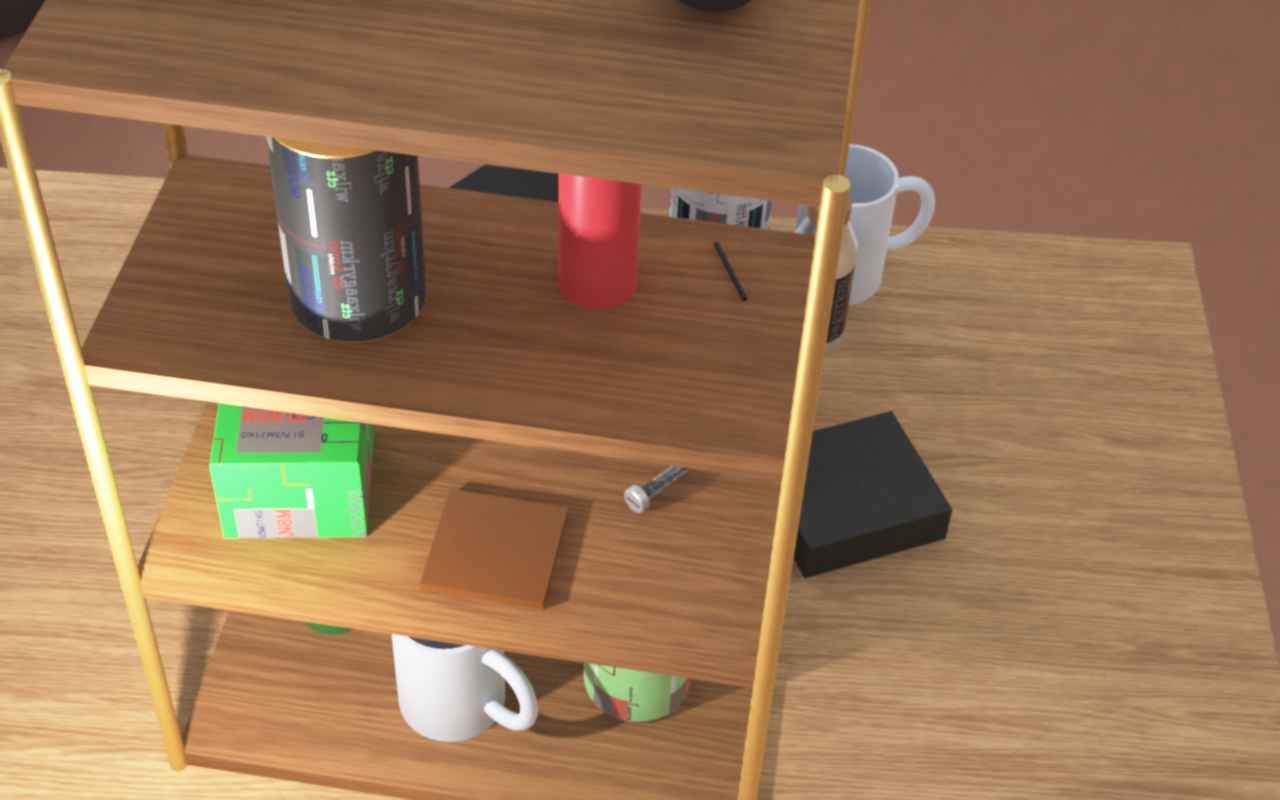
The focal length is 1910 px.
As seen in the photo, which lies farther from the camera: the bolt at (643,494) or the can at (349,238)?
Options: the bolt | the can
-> the bolt
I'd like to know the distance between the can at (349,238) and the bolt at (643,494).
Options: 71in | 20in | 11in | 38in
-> 11in
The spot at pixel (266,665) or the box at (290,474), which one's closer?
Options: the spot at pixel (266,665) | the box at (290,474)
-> the box at (290,474)
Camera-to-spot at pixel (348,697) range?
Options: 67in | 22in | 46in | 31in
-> 46in
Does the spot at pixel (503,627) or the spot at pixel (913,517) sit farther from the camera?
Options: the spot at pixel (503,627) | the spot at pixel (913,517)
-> the spot at pixel (913,517)
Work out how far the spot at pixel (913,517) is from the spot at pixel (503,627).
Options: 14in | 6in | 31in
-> 14in
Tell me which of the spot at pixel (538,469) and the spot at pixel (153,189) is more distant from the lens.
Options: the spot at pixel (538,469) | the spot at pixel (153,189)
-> the spot at pixel (153,189)
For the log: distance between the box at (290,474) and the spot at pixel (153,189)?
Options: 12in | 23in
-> 23in
